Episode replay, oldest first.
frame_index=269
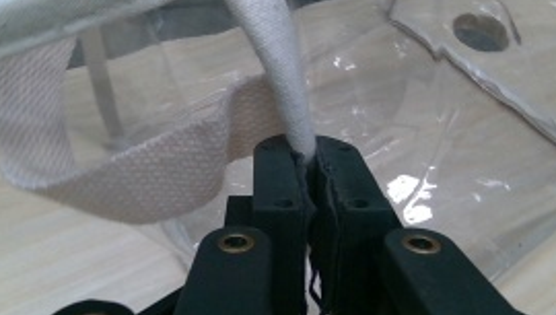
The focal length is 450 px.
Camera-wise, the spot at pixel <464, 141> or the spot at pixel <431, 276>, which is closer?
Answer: the spot at pixel <431, 276>
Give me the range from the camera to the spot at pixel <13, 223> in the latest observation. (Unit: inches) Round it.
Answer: 10 in
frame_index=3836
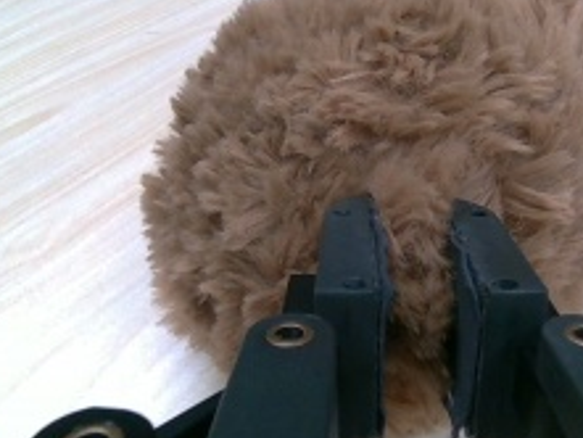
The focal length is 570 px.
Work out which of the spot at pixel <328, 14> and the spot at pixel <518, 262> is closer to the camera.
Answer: the spot at pixel <518, 262>
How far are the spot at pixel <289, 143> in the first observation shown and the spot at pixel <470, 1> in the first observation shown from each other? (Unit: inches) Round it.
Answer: 14 in
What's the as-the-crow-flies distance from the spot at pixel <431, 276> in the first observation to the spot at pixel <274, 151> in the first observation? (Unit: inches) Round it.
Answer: 2 in
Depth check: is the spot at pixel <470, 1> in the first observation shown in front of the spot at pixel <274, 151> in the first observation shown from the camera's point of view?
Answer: no
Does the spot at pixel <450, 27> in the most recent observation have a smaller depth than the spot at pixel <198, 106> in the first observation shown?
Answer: yes
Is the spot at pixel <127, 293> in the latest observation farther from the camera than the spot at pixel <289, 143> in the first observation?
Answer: yes
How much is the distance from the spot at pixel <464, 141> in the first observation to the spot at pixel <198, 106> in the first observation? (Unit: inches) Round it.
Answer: 7 in
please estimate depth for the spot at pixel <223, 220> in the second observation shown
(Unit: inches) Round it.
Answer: 5 in
